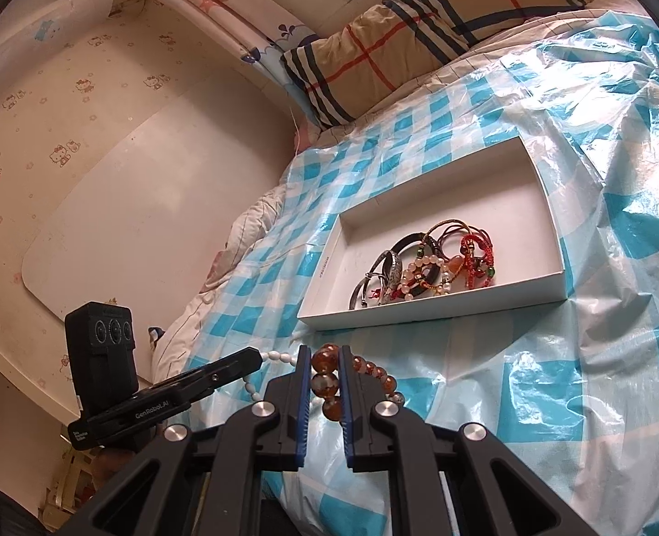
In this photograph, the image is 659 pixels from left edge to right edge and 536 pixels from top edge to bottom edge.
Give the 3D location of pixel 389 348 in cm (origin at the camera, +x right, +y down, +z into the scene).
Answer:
(5.6, 7.4, 25.0)

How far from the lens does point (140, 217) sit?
777 mm

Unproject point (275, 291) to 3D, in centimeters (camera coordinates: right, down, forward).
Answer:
(-9.3, 4.1, 47.8)

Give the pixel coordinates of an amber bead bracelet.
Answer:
[324, 382]

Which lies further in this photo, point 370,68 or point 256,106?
point 256,106

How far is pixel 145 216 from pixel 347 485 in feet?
3.127

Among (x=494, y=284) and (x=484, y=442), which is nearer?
(x=484, y=442)

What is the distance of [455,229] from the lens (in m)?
0.277

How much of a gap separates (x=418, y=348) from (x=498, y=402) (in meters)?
0.093

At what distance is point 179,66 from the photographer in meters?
0.940

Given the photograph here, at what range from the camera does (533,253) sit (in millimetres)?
193

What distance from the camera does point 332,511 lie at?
14.0 centimetres

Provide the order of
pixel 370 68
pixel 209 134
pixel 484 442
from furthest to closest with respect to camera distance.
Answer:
pixel 209 134 → pixel 370 68 → pixel 484 442

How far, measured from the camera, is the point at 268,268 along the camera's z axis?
57.0 cm

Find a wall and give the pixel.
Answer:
(69, 138)

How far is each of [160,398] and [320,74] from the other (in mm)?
1075

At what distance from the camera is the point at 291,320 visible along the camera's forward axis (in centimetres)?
39.2

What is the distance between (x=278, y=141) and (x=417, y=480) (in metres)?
1.356

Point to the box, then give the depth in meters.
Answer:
(432, 313), 0.228 meters

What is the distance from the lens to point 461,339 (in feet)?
0.663
